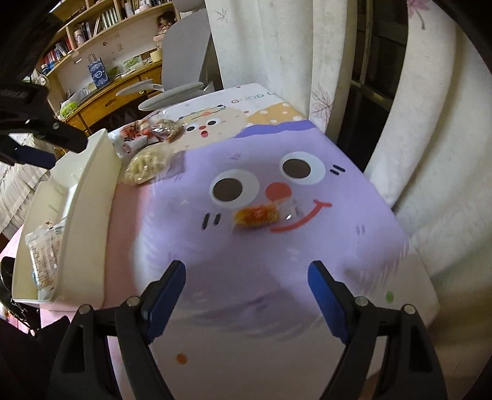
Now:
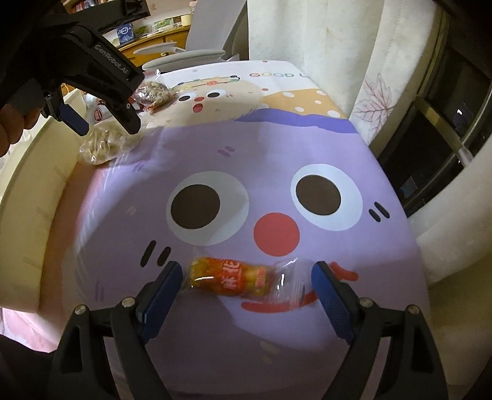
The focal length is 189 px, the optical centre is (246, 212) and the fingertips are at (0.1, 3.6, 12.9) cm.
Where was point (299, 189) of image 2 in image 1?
[285, 167]
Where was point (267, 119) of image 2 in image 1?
[255, 133]
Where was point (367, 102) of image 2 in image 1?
[316, 105]
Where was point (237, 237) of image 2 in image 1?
[257, 199]
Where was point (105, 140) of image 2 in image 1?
[147, 163]
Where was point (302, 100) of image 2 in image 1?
[274, 113]
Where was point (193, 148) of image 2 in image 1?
[213, 160]
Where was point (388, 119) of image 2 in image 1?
[332, 112]
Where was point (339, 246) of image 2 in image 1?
[316, 191]
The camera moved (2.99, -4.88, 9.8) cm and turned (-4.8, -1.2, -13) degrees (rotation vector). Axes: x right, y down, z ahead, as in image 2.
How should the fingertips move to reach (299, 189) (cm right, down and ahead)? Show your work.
Same point in image 1: (285, 167)
Lens distortion: small
Without the rotation = (285, 167) rotated by (4.8, 1.2, 13) degrees = (301, 161)
Parallax in y = 161 − 189 = -28 px
Pixels from centre = 161 − 212 = -51 px
Depth = (focal length × move down − pixels from centre × move ahead) ÷ parallax = (189 × (-4.88) − (-51) × 9.8) ÷ (-28) = (-922.32 − (-499.8)) ÷ (-28) = -422.52 ÷ (-28) = 15.1 cm
Right of the camera ≈ 4.4 cm
Down from the camera ≈ -1.9 cm
From the fingertips = (right, down, depth) − fingertips = (4.4, -1.9, 15.1) − (0.1, 3.6, 12.9) = (4.3, -5.5, 2.2) cm
Would the fingertips close on that exact spot? no
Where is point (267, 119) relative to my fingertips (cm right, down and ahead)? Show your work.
Same point in image 1: (255, 133)
Lens distortion: too large to triangulate
Depth ≈ 19.5 cm
Right of the camera ≈ 2.4 cm
Down from the camera ≈ -10.5 cm
From the fingertips = (right, down, depth) − fingertips = (2.4, -10.5, 19.5) − (0.1, 3.6, 12.9) = (2.3, -14.1, 6.6) cm
Would the fingertips close on that exact spot? no
